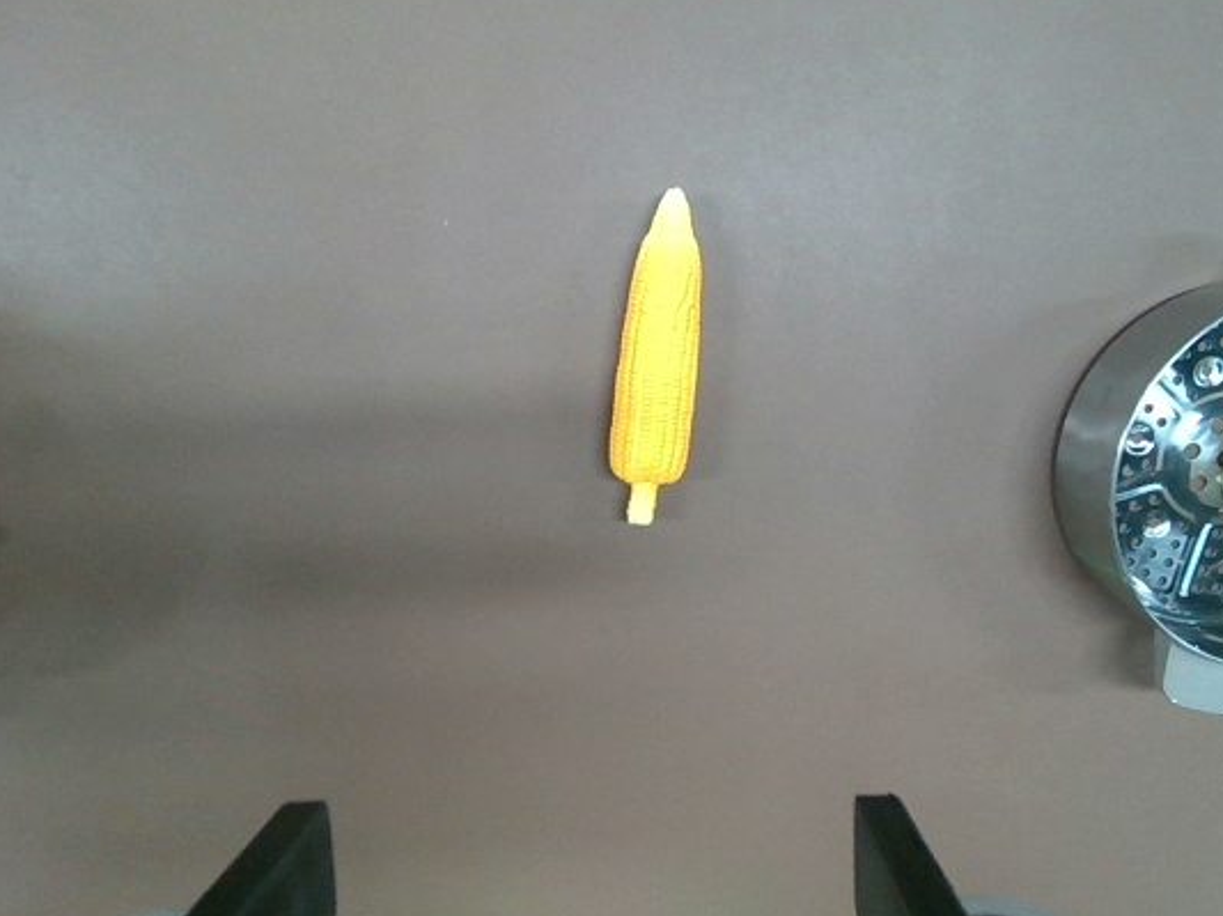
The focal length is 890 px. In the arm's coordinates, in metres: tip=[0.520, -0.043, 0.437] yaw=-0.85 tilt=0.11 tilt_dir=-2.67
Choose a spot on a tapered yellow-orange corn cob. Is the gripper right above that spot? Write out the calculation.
Tapered yellow-orange corn cob: at (657, 356)
Spot straight below the gripper: (647, 441)
Error right in the image ~ 0.007 m
Error up in the image ~ 0.051 m
Image right, in the arm's axes = (cos(yaw), sin(yaw)) = (cos(-0.85), sin(-0.85)) = (0.660, -0.751)
Image up, in the arm's axes = (-sin(yaw), cos(yaw)) = (0.751, 0.660)
Move = error right * image right + error up * image up = 0.007 * (0.660, -0.751) + 0.051 * (0.751, 0.660) = (0.043, 0.028) m
Target = tip + move = (0.520, -0.043) + (0.043, 0.028) = (0.563, -0.015) m
Distance to move = sqrt(0.043**2 + 0.028**2) = 0.051 m
Lined up (within 0.02 m)? 0.051 >= 0.02, so no
